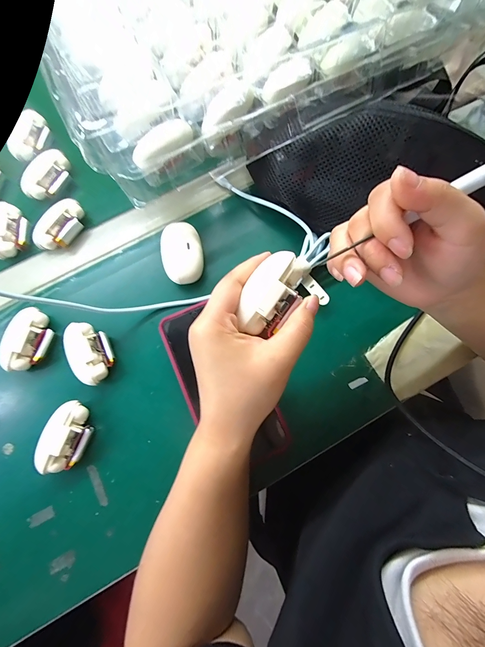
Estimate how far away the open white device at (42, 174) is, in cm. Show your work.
Opposite edges: (65, 156), (26, 195)
Physical size: about 6.6 cm
Apparent size = sqrt((65 - 26)^2 + (195 - 156)^2) = 55 px
Focal length: about 280 px
Depth = focal length * physical size / apparent size = 280 * 6.6 / 55 = 33.6 cm
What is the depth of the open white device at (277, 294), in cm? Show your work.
Opposite edges: (301, 257), (242, 332)
Physical size: about 6.8 cm
Apparent size = sqrt((301 - 242)^2 + (332 - 257)^2) = 95 px
Depth = focal length * physical size / apparent size = 280 * 6.8 / 95 = 20.0 cm
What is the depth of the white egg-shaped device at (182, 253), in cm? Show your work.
Opposite edges: (182, 221), (182, 285)
Physical size: about 7.1 cm
Apparent size = 285 - 221 = 64 px
Depth = focal length * physical size / apparent size = 280 * 7.1 / 64 = 31.1 cm
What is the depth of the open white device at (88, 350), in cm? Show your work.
Opposite edges: (87, 323), (87, 385)
Physical size: about 6.5 cm
Apparent size = 385 - 323 = 62 px
Depth = focal length * physical size / apparent size = 280 * 6.5 / 62 = 29.4 cm
